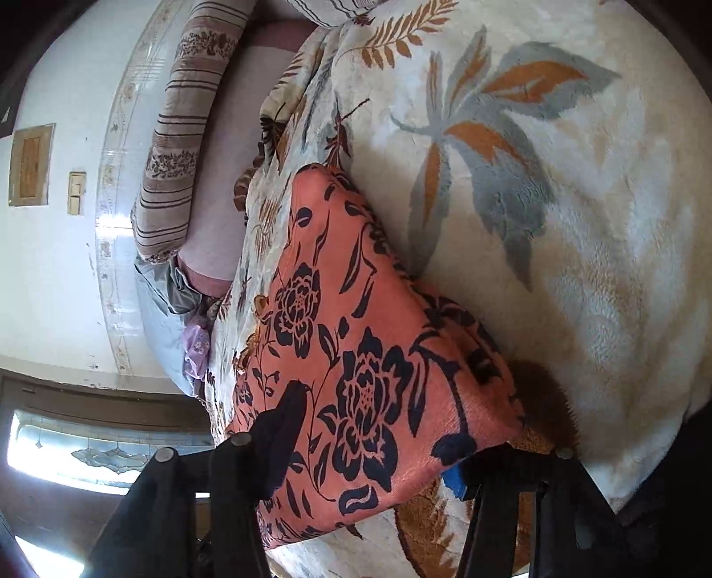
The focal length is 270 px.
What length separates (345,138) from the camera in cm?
22.1

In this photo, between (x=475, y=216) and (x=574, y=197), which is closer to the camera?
(x=574, y=197)

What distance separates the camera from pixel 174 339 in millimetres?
813

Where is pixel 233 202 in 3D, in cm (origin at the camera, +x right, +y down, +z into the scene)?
(-30.8, -26.7, 57.3)

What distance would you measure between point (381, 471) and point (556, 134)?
15.1cm

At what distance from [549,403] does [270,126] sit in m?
0.590

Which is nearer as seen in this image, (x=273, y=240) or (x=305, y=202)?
(x=305, y=202)

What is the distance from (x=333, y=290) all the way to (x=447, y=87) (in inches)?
5.72

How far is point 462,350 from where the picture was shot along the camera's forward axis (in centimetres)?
8.4

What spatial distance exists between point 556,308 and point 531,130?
0.072 m

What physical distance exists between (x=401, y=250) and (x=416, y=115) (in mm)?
94

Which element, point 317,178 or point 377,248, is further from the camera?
point 317,178

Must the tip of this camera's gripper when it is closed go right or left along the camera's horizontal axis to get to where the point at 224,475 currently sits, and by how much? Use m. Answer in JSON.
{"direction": "left", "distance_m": 0.040}

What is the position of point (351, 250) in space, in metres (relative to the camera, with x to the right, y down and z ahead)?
(-0.005, -0.034, 0.145)

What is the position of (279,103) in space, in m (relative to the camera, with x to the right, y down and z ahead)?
(-0.162, -0.415, 0.405)

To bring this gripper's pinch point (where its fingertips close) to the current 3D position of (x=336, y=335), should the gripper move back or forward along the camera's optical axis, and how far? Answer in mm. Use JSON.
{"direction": "forward", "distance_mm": 21}

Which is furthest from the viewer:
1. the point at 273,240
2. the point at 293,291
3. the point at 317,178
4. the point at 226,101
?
the point at 226,101

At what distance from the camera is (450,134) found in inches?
4.54

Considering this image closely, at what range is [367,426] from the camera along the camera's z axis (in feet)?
0.370

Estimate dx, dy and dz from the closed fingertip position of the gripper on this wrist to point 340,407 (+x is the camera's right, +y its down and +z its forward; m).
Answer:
(-0.012, 0.013, 0.008)

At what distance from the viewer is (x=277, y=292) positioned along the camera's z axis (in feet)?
0.841

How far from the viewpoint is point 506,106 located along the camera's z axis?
8.3 centimetres

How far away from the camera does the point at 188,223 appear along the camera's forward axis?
0.585 meters

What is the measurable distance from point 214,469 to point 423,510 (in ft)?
0.364

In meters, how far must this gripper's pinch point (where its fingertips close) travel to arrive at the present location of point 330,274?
0.071

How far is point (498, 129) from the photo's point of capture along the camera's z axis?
89 millimetres

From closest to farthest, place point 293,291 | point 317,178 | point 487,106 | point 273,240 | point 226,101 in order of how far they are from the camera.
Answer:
point 487,106 < point 317,178 < point 293,291 < point 273,240 < point 226,101
